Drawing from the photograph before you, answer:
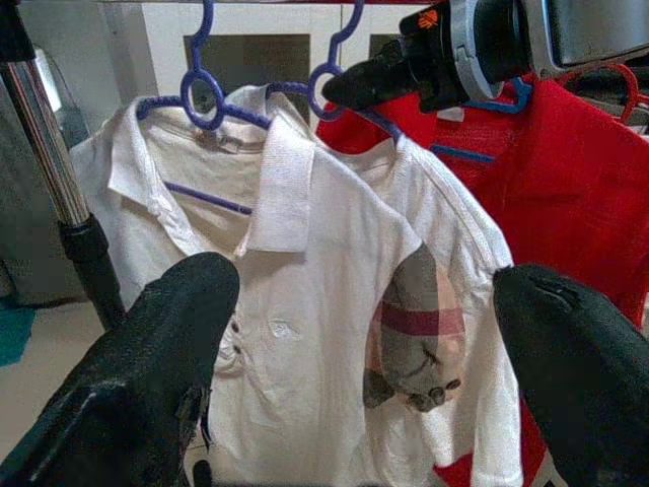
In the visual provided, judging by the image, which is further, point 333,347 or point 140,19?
point 140,19

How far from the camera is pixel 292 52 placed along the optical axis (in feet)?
2.668

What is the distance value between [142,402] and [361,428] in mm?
388

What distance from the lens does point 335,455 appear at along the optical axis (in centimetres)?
45.1

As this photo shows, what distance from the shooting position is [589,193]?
0.372 m

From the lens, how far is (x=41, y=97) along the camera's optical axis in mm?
268

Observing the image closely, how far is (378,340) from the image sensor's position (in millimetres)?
334

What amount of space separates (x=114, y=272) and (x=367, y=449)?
30.8cm

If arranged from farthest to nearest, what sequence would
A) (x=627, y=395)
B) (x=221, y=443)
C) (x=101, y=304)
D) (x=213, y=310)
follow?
1. (x=221, y=443)
2. (x=101, y=304)
3. (x=213, y=310)
4. (x=627, y=395)

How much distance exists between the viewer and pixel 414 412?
1.191ft

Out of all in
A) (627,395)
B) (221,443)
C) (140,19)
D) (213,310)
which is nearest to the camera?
(627,395)

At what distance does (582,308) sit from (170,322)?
7.3cm

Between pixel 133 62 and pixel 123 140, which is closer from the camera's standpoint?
pixel 123 140

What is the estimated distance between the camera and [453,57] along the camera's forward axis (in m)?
0.232

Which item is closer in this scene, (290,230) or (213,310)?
(213,310)

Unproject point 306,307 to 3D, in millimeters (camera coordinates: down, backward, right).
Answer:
(57, -357, -20)

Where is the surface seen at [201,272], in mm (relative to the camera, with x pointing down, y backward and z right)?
(6, -87, -27)

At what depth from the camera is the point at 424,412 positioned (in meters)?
0.338

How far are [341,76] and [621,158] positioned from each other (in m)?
0.253

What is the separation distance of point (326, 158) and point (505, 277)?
199 mm

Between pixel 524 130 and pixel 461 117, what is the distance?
0.059m

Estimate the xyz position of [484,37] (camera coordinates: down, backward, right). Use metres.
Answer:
(-0.112, -0.224, 0.085)

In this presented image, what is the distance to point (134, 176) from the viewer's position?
35.2cm
